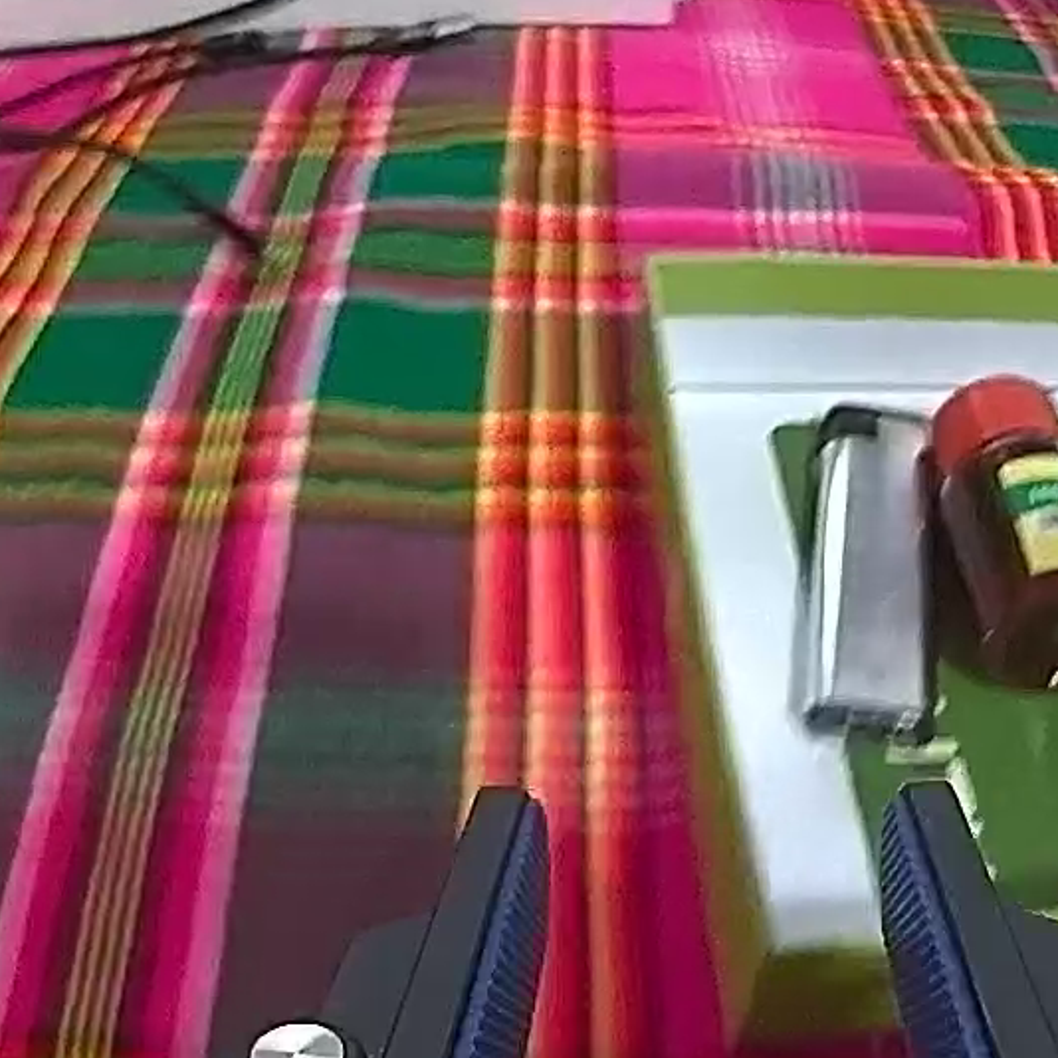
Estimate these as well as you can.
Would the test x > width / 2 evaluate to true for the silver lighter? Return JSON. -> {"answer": "yes"}
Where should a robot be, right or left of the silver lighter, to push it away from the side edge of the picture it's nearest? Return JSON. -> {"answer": "right"}
